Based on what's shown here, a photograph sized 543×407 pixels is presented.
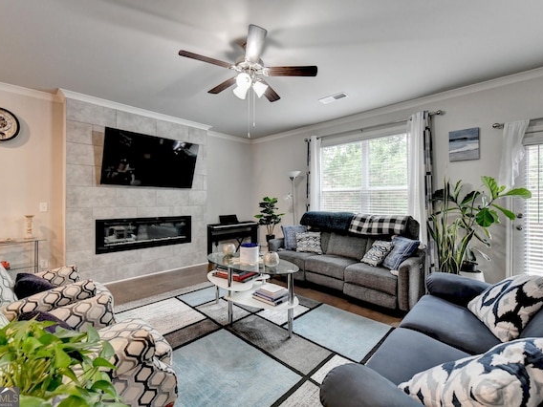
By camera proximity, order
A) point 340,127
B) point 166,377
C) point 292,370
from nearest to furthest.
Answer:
point 166,377 → point 292,370 → point 340,127

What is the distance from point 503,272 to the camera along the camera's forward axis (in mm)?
3120

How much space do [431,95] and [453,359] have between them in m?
3.40

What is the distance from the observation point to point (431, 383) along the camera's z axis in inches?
35.3

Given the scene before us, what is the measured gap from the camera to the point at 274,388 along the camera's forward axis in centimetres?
171

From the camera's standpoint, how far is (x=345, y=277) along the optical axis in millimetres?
3170

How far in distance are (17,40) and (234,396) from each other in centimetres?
339

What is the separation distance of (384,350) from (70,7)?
10.1 feet

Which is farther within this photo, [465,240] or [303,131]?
[303,131]

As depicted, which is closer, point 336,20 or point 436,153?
point 336,20

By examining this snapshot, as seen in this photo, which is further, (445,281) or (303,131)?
(303,131)

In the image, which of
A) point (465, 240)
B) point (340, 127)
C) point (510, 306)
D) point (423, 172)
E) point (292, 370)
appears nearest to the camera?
point (510, 306)

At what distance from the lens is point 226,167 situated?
18.5 feet

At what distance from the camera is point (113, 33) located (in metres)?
2.17

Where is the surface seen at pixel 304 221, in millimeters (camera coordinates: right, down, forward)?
(544, 295, 4356)

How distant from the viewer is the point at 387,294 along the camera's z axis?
9.30ft

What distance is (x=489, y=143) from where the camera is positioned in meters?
3.19

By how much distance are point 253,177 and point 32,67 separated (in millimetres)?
4098

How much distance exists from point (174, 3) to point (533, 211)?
404cm

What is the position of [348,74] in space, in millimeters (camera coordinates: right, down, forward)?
(856, -1450, 2933)

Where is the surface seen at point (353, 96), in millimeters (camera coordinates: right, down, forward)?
(1098, -1453, 3541)

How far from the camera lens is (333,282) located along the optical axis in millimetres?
3317

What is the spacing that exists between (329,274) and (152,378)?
253 cm
